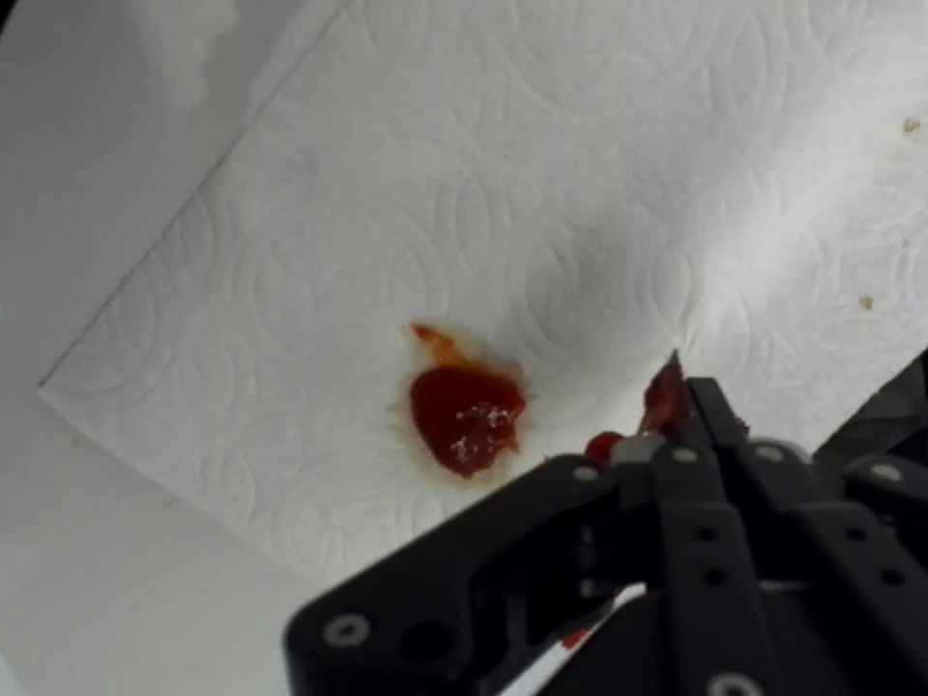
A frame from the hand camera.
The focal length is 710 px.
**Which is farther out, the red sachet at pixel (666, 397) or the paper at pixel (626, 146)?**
paper

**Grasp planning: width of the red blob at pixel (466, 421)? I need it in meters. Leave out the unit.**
0.036

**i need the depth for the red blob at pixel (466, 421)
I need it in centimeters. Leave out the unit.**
20.7

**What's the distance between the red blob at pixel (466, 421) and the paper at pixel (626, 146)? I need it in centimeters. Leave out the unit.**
9.0

